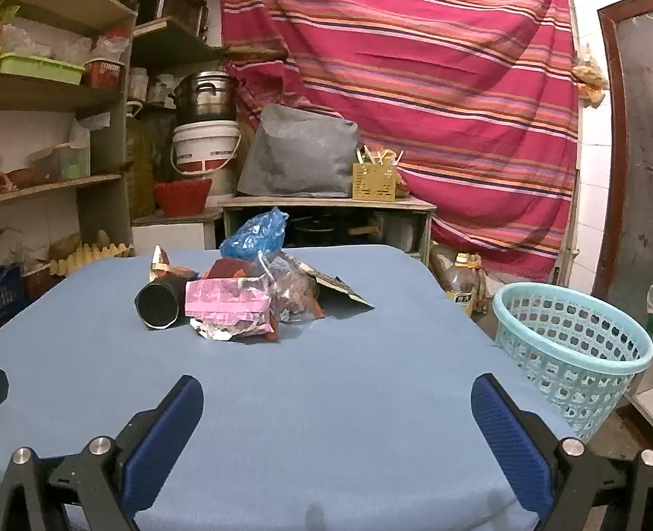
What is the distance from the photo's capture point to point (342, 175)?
3.798ft

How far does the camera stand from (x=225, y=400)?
0.244m

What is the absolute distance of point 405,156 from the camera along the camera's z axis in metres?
1.421

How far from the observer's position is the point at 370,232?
1.235 m

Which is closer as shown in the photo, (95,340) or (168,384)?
(168,384)

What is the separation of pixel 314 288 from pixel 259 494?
0.253m

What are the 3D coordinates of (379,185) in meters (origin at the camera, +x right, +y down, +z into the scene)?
(0.185, -0.281, 1.110)

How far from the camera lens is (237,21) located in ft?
4.106

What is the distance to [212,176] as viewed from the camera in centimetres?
126.3

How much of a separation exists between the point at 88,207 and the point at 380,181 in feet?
3.644

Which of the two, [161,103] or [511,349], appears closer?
[511,349]

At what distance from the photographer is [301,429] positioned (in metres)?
0.217

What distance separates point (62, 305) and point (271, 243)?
0.384m

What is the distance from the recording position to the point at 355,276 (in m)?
0.526

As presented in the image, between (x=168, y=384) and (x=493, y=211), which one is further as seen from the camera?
(x=493, y=211)

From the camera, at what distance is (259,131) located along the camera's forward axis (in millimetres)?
1221

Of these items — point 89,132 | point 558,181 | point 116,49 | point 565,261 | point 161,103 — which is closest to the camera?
point 116,49

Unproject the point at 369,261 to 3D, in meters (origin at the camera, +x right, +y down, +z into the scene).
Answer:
(0.079, -0.008, 0.603)

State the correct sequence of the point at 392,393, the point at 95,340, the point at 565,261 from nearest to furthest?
the point at 392,393 < the point at 95,340 < the point at 565,261

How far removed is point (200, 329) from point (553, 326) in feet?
1.741

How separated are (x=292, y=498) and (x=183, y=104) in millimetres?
1432

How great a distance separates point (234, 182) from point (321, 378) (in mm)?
1245

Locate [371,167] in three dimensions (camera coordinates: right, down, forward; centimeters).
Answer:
(15.7, -34.8, 110.5)
